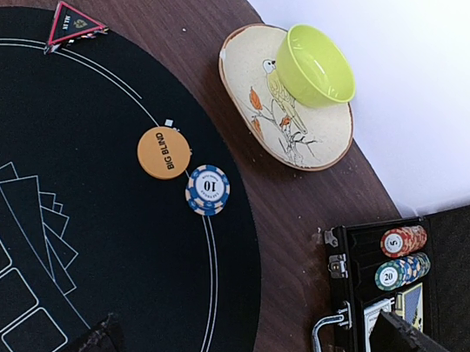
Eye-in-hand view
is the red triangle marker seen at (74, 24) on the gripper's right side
No.
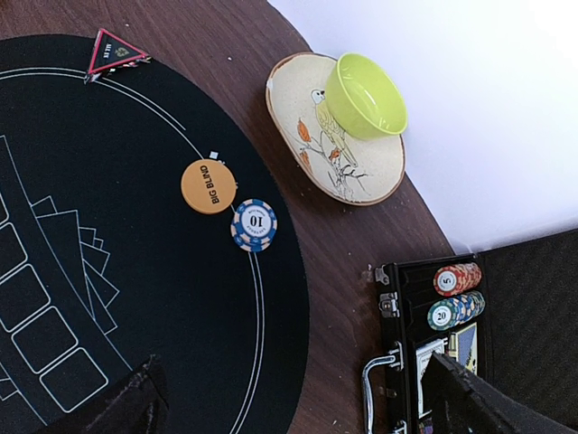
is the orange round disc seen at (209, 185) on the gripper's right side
No.
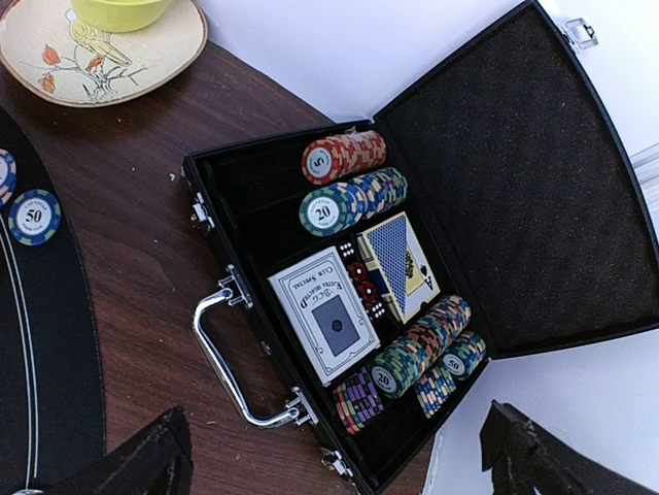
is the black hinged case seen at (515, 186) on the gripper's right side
Yes.
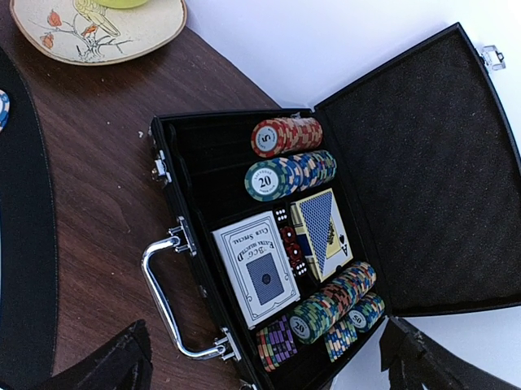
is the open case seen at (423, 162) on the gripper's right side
Yes.
